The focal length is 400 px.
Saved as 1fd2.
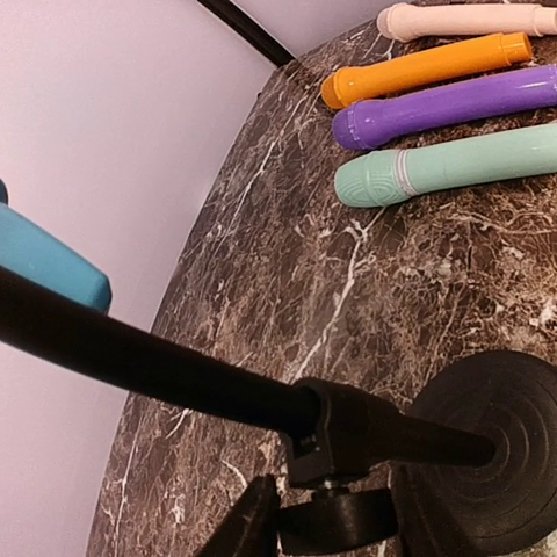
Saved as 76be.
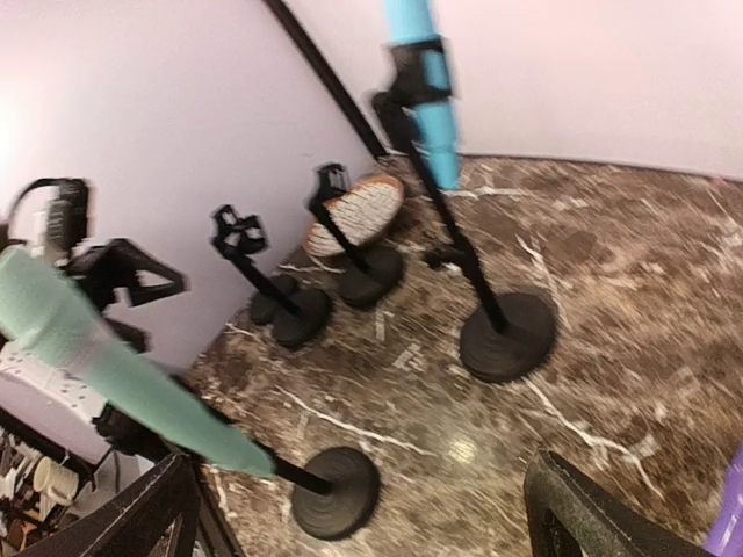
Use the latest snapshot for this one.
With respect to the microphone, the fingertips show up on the right side of the frame.
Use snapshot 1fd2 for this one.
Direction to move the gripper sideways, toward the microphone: right.
